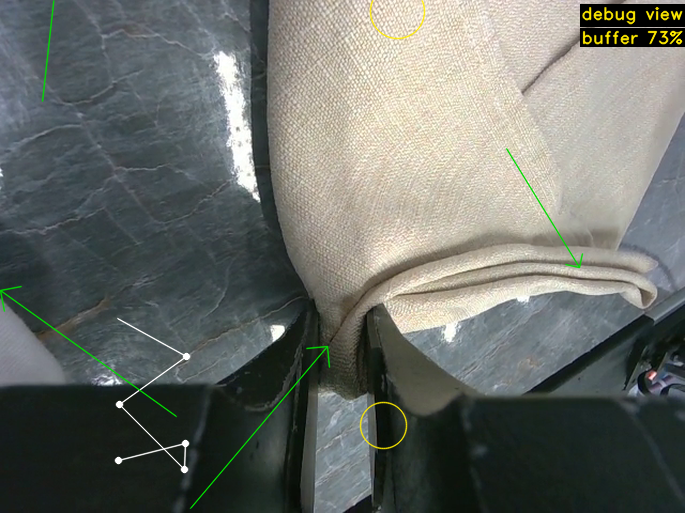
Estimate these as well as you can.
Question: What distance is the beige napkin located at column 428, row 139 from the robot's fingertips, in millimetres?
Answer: 67

